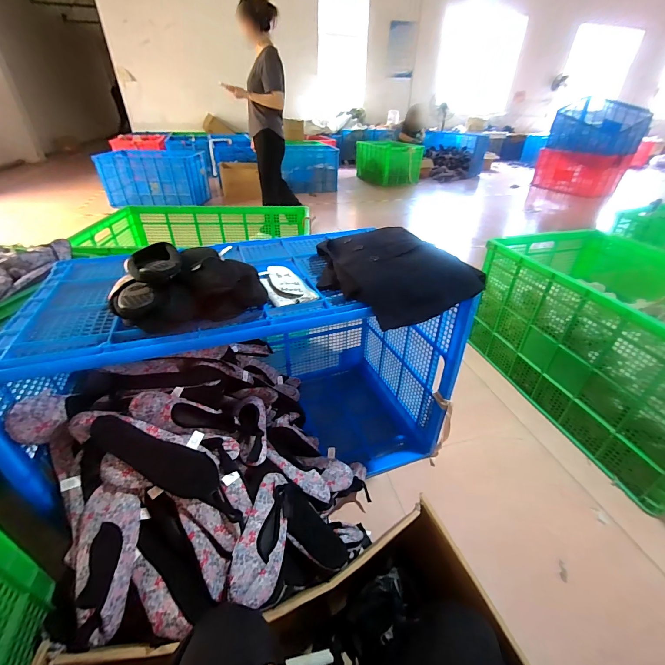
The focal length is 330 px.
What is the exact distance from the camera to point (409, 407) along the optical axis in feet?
3.999

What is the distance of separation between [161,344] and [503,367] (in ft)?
4.767

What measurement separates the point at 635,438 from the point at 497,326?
2.080 ft

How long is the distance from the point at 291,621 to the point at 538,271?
1.400 metres

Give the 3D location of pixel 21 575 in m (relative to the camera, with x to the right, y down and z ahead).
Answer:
(-0.539, 0.420, 0.567)

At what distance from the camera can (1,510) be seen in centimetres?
91.9

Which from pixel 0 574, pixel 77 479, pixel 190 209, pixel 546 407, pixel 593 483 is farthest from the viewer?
pixel 190 209

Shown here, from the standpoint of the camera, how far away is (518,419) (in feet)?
4.328

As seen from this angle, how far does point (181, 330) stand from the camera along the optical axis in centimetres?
65.2

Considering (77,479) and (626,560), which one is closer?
(77,479)

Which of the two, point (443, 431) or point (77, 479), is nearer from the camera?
point (77, 479)

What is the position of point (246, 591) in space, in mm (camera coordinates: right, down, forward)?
(-156, 469, 592)

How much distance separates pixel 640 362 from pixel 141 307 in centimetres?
136.6

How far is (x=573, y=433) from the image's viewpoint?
1217 mm

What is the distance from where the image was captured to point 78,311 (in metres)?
0.696

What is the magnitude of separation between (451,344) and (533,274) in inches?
26.74

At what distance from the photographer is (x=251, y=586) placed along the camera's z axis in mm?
599

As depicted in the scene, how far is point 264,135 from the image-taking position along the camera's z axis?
2431 mm

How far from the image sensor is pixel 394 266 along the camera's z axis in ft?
2.500

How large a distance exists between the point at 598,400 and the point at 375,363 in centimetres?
79.3

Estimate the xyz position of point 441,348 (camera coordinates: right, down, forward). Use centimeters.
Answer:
(31.9, 4.6, 95.5)

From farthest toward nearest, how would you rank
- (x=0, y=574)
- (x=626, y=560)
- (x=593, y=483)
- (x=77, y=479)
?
(x=593, y=483)
(x=626, y=560)
(x=77, y=479)
(x=0, y=574)

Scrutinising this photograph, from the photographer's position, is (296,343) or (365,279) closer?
(365,279)
